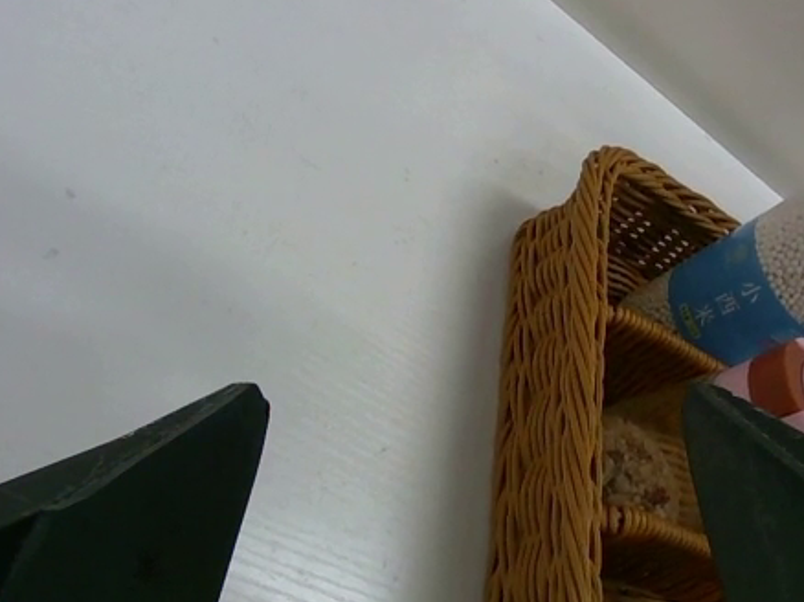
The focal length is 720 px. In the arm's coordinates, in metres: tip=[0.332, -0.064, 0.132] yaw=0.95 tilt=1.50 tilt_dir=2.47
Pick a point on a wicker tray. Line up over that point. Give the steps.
Wicker tray: at (582, 566)
Where the gripper would land: (256, 540)
Error right in the picture ≈ 0.082 m
Error up in the picture ≈ -0.008 m
Picture right, in the arm's axes = (cos(yaw), sin(yaw)) = (cos(0.95), sin(0.95)) = (0.582, 0.813)
Picture up, in the arm's axes = (-sin(yaw), cos(yaw)) = (-0.813, 0.582)
Move = error right × picture right + error up × picture up = 0.082 × (0.582, 0.813) + (-0.008) × (-0.813, 0.582) = (0.054, 0.062) m
New position = tip + move = (0.332, -0.064) + (0.054, 0.062) = (0.386, -0.002) m
Length of the move = √(0.054² + 0.062²) = 0.082 m
Lined up before the move (within 0.02 m)? 0.082 ≥ 0.02, so no
